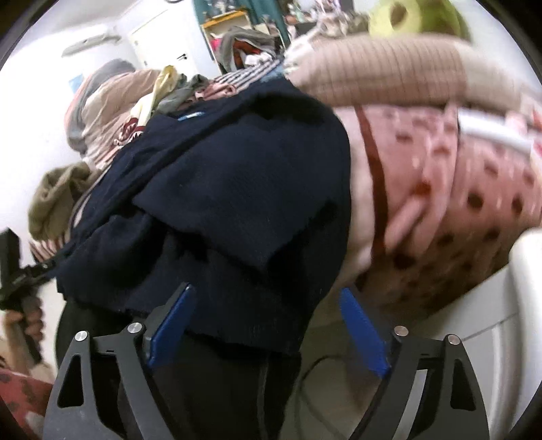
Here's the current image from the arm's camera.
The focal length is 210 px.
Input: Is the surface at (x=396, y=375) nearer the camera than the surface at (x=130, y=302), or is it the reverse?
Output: the surface at (x=396, y=375)
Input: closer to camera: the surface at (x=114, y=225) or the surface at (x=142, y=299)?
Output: the surface at (x=142, y=299)
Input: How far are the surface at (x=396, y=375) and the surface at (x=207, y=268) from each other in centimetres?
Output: around 13.3 centimetres
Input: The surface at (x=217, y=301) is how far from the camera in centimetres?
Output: around 13.4 centimetres
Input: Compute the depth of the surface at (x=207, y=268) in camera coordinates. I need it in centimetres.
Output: around 14.5 centimetres
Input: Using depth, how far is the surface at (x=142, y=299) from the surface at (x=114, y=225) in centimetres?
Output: around 8.5 centimetres
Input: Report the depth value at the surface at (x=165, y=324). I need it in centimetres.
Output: around 7.1 centimetres
